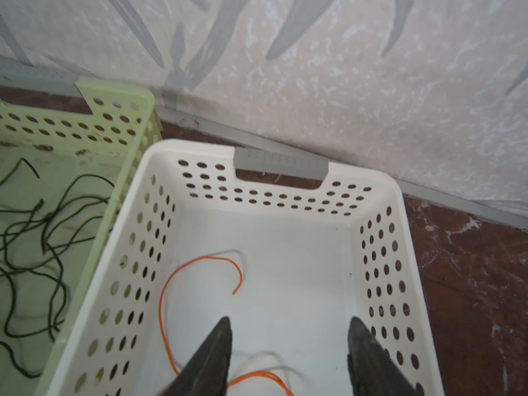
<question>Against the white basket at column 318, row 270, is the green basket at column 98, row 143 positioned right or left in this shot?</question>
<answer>Left</answer>
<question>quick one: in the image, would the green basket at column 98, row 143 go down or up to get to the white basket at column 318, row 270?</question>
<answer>Down</answer>
